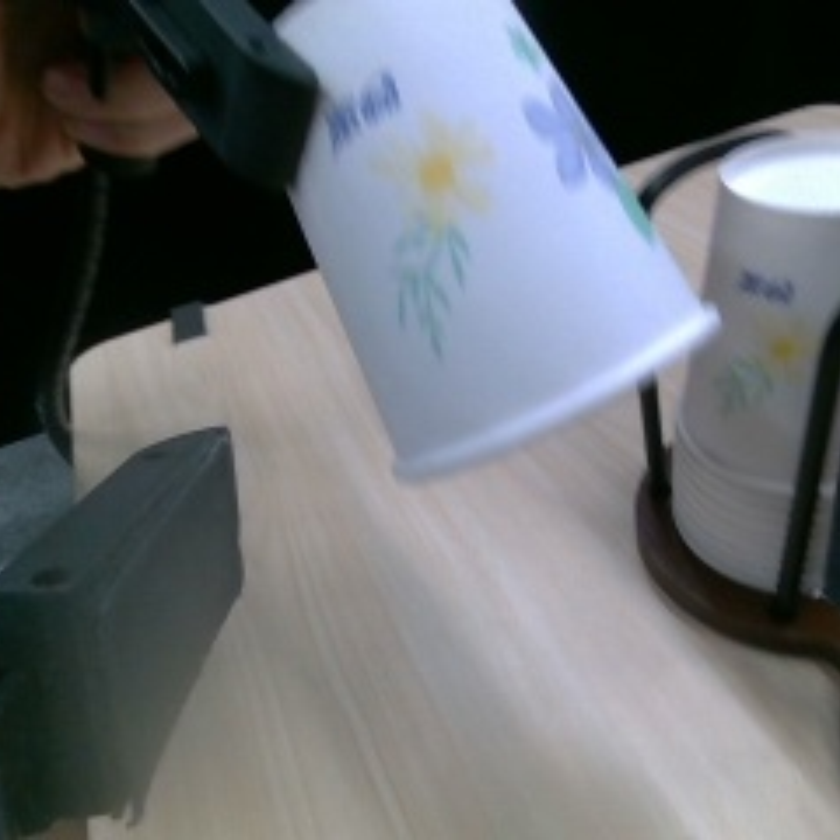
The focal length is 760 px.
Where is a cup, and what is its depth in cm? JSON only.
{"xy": [512, 295], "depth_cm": 12.0}
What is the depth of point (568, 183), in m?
0.12
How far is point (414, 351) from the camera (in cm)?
12.8
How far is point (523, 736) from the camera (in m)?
0.23
